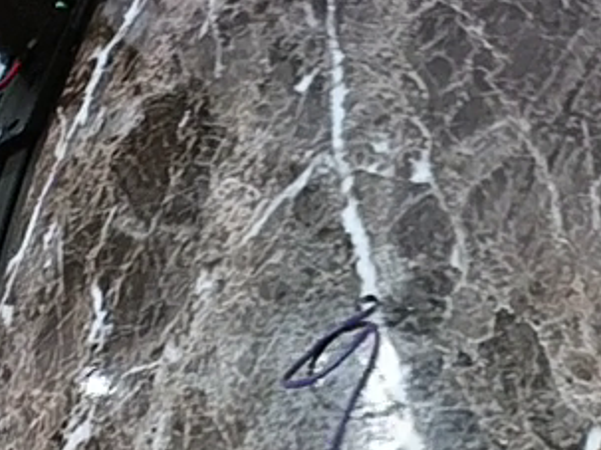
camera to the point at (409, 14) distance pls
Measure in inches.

9.2

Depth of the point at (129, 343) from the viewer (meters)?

0.233

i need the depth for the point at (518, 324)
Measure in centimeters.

15.6

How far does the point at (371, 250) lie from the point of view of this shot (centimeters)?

19.2

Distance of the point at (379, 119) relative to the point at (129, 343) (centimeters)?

11.5

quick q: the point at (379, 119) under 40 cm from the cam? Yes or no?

yes

